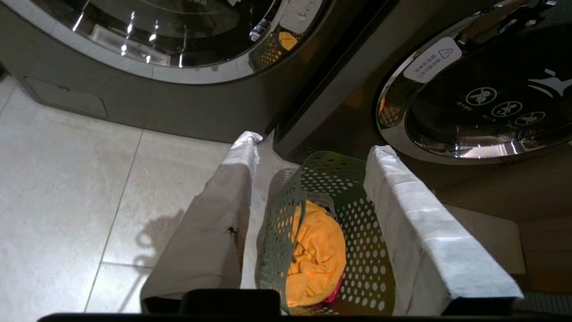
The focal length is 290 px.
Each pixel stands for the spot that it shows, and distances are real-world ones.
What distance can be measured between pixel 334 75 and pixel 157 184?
579mm

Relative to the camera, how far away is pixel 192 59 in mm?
560

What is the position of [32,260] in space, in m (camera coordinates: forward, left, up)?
(0.685, 0.591, -0.231)

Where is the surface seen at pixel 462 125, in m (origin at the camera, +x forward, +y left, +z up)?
(0.696, -0.430, 0.089)

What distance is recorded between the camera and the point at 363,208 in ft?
2.65

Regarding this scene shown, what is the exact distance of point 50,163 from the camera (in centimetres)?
76.7

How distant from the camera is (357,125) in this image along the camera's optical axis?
0.73 m

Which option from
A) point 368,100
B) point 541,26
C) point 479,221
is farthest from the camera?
point 479,221

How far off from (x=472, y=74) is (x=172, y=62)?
0.56m

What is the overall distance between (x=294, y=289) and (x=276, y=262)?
120 mm

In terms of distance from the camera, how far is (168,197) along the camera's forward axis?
83.4 centimetres

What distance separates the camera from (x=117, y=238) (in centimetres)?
75.7

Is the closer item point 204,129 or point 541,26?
point 541,26

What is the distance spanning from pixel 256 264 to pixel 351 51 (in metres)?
0.62

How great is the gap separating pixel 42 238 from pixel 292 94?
2.294ft

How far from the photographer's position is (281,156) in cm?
98.4

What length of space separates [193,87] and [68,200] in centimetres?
46.0

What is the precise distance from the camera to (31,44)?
52.4 cm

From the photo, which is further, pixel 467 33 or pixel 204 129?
pixel 204 129

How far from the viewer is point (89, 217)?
0.75m

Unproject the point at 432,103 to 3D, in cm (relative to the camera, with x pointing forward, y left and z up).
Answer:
(62.2, -31.9, 12.7)

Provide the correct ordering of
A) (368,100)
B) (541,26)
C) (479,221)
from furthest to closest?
(479,221) > (368,100) > (541,26)

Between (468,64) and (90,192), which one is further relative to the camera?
(90,192)
